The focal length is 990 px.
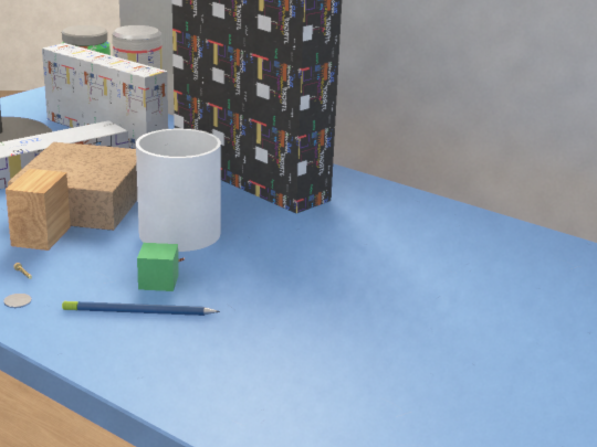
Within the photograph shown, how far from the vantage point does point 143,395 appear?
781mm

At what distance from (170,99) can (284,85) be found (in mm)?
566

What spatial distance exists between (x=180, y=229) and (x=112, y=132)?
0.266 m

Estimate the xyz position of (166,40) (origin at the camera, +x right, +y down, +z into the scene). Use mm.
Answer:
(-207, -288, 1559)

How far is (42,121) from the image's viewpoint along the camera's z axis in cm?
135.9

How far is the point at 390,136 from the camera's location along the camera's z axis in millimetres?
1357

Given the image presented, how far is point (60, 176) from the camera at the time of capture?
3.349 ft

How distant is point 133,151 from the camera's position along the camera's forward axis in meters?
1.142

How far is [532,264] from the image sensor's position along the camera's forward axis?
1016 mm

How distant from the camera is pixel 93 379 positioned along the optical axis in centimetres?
79.9

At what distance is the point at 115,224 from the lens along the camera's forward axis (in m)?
1.055

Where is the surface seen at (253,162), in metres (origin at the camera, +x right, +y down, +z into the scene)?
(-0.051, -0.070, 1.137)

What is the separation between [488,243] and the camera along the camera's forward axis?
1.058 metres

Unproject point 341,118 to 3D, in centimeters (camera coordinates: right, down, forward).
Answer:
(6.0, -14.8, 139.9)
